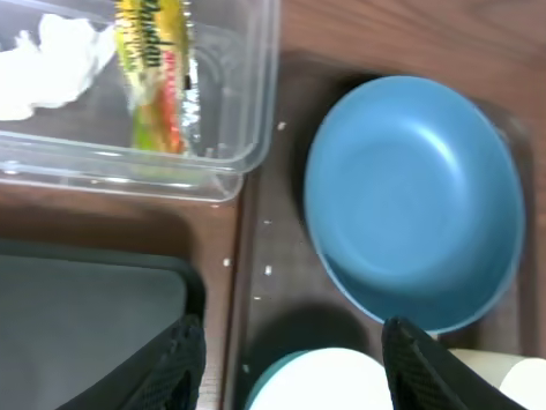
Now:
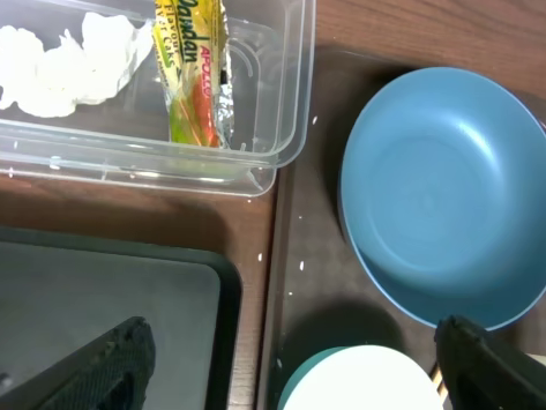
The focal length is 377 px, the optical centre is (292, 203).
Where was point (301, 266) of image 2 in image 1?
[268, 270]
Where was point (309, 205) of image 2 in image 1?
[276, 209]
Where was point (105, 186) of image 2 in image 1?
[65, 191]
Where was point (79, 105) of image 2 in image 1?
[36, 109]
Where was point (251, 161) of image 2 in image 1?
[216, 167]
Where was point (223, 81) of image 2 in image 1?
[187, 86]
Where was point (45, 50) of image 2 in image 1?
[0, 51]
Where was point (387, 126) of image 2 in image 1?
[352, 132]
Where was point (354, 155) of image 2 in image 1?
[320, 160]
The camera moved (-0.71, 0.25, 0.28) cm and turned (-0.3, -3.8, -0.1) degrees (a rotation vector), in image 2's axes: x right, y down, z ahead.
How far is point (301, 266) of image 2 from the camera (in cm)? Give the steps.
Match in image 1: (268, 270)
Lens distortion: small
Corrected for the turn = (268, 270) rotated by (0.3, 3.8, 0.1) degrees = (293, 268)
Disparity in x = 293 - 301 = -8 px, too small to triangulate
Estimated depth ≈ 28.9 cm
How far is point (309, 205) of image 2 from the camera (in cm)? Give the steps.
Match in image 1: (276, 209)
Lens distortion: small
Corrected for the turn = (276, 209) rotated by (0.3, 3.8, 0.1) degrees = (301, 207)
Disparity in x = 301 - 309 = -8 px, too small to triangulate
Estimated depth ≈ 29.7 cm
